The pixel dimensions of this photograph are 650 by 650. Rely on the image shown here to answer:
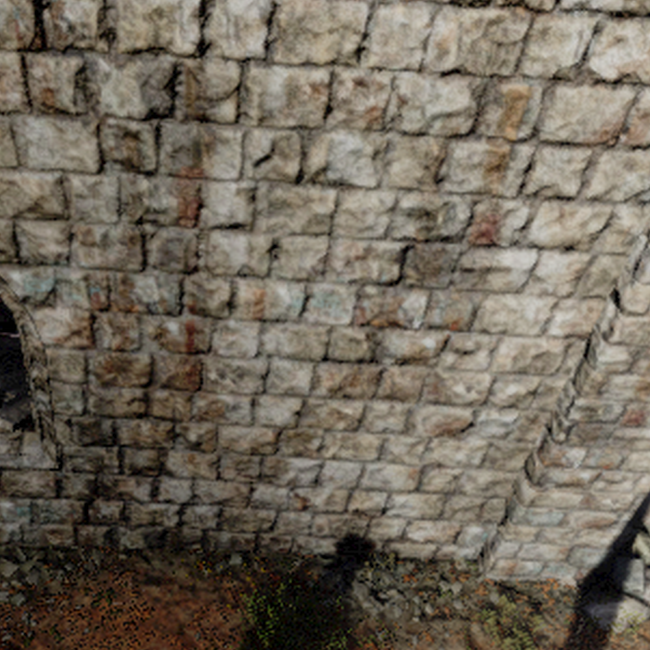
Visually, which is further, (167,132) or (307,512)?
(307,512)

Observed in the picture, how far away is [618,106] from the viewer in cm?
568

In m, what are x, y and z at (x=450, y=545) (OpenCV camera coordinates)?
(1.47, 2.75, 9.02)

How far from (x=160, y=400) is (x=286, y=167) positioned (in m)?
2.88

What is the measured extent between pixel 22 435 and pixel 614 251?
630 centimetres

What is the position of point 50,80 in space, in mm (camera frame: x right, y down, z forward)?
(-2066, -1827, 4895)

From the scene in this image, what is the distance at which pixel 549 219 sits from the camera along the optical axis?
6.23m

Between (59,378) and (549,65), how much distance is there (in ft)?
16.8

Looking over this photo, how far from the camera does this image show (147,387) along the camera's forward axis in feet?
22.7

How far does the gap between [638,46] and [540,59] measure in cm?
66

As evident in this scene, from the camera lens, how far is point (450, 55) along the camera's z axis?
5244 millimetres

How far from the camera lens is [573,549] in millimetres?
8783

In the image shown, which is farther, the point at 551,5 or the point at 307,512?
the point at 307,512

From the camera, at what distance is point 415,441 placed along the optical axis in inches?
307

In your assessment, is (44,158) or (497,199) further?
(497,199)

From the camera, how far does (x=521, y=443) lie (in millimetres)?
7959

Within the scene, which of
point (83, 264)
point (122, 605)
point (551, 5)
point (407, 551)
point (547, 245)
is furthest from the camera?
point (407, 551)

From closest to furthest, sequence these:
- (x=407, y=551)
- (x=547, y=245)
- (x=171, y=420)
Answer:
(x=547, y=245), (x=171, y=420), (x=407, y=551)

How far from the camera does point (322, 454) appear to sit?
25.6 ft

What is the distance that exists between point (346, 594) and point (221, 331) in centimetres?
397

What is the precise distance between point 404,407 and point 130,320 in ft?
9.82

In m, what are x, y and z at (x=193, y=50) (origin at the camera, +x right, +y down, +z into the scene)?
(-0.99, -1.99, 4.93)

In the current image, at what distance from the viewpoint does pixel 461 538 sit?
8.96 m
